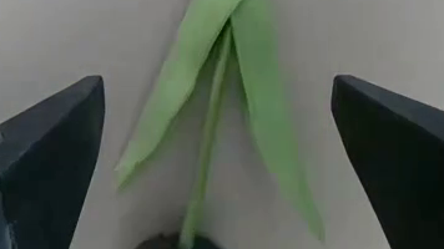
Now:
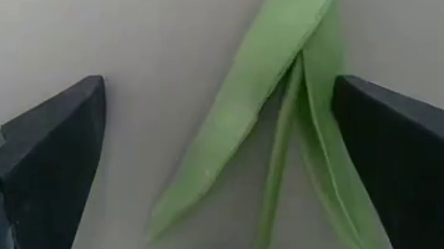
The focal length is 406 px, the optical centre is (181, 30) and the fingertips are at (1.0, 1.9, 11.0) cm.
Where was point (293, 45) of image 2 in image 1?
[224, 13]
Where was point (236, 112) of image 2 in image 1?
[181, 78]
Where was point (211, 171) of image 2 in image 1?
[160, 128]
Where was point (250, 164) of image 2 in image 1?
[188, 115]
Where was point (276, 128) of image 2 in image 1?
[211, 87]
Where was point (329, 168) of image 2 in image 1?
[256, 119]
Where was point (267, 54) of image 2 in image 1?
[206, 28]
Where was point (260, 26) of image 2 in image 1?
out of view
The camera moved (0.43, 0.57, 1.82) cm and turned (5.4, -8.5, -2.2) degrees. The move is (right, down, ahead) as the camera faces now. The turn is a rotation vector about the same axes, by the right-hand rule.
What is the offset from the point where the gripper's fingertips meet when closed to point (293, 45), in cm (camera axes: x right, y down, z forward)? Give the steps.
Same point in image 1: (224, 13)
Lens distortion: small
Without the rotation = (224, 13) rotated by (-5.4, 8.5, 2.2) degrees = (286, 54)
Shift in y = 54 - 45 = 9 px, too small to triangulate
Depth by eye ≈ 10.6 cm
Right of the camera = (x - centre x) * depth / focal length = (293 - 181) * 10.6 / 406 = 2.9 cm
Down from the camera = (y - centre y) * depth / focal length = (45 - 30) * 10.6 / 406 = 0.4 cm
Offset = (right, down, depth) - fingertips = (2.9, 0.4, 10.6) - (1.0, 1.9, 11.0) = (1.9, -1.5, -0.4) cm
Would closing now pinch that exact spot? maybe
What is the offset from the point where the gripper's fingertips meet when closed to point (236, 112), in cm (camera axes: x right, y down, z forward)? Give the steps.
Same point in image 1: (181, 78)
Lens distortion: small
Without the rotation = (181, 78) rotated by (-5.4, 8.5, 2.2) degrees = (240, 119)
Shift in y = 119 - 112 = 7 px, too small to triangulate
Depth by eye ≈ 10.4 cm
Right of the camera = (x - centre x) * depth / focal length = (236 - 181) * 10.4 / 406 = 1.4 cm
Down from the camera = (y - centre y) * depth / focal length = (112 - 30) * 10.4 / 406 = 2.1 cm
Offset = (right, down, depth) - fingertips = (1.4, 2.1, 10.4) - (1.0, 1.9, 11.0) = (0.4, 0.2, -0.6) cm
Would closing now pinch that exact spot? yes
